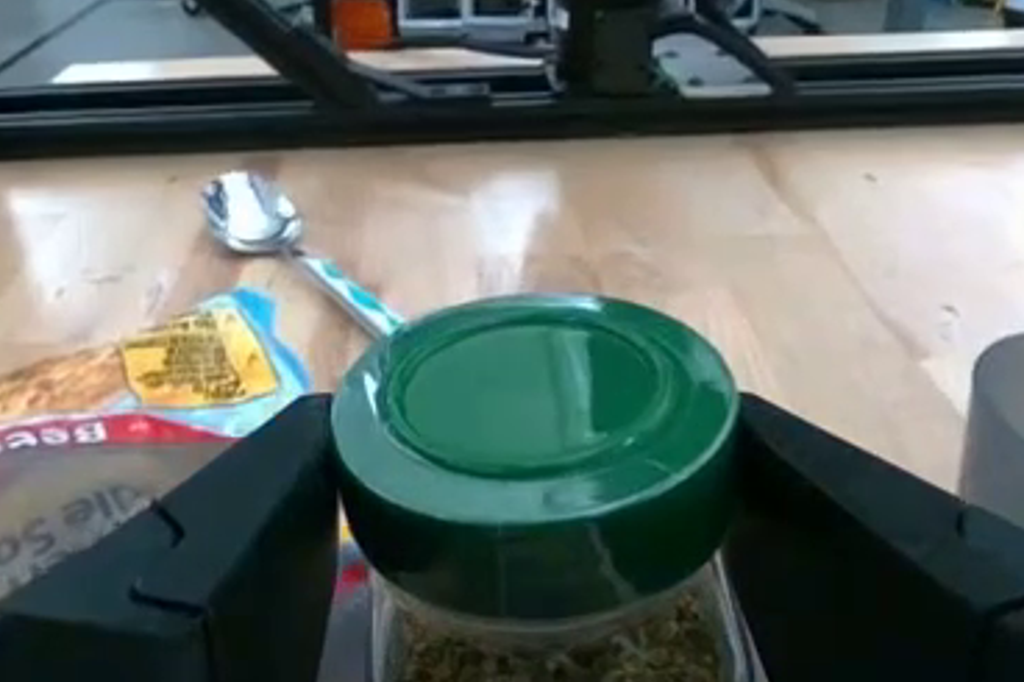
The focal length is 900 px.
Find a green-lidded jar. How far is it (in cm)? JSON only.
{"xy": [532, 418], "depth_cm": 9.2}
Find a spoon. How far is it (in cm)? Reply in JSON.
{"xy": [254, 224], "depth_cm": 38.2}
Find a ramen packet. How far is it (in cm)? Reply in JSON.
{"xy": [20, 463], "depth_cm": 19.5}
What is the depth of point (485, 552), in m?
0.080
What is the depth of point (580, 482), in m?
0.083
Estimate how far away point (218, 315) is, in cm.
25.9
